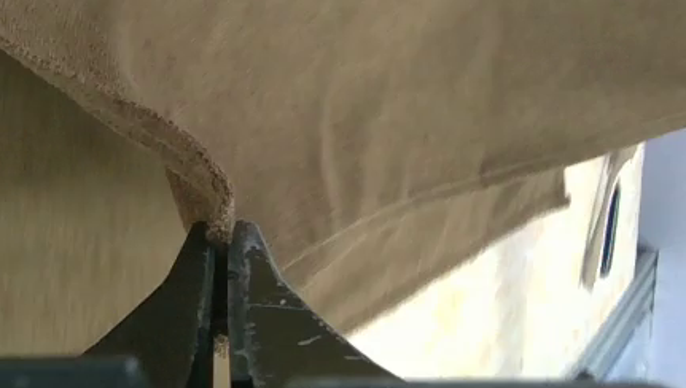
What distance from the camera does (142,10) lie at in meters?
0.222

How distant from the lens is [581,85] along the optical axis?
41.6cm

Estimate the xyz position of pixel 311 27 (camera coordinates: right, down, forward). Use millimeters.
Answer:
(-14, -71, 290)

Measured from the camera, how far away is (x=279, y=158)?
280 millimetres

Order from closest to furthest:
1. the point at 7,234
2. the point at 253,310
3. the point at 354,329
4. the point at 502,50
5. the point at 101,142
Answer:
the point at 253,310
the point at 7,234
the point at 101,142
the point at 354,329
the point at 502,50

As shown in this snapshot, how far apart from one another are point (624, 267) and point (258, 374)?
76.3 centimetres

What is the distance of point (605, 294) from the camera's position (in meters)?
0.735

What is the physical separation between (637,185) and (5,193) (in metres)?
0.683

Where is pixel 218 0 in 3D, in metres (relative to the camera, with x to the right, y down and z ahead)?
(-0.046, -0.072, 0.248)

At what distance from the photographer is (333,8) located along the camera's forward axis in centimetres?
29.9

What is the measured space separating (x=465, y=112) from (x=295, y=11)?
125mm

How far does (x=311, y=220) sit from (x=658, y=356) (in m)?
0.769

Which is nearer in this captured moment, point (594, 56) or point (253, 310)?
point (253, 310)

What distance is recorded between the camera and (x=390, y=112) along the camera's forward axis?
334 mm

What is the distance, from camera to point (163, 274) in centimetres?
25.0

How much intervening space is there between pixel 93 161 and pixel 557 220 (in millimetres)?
439

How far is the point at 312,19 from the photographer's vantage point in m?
0.289

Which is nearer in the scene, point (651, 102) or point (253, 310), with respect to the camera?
point (253, 310)

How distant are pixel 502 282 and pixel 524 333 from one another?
81mm

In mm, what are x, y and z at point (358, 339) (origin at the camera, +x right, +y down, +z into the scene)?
(6, 75, 369)

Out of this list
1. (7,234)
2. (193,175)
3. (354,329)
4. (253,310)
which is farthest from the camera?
(354,329)

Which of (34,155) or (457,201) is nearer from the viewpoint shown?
(34,155)

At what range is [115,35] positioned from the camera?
0.703 ft
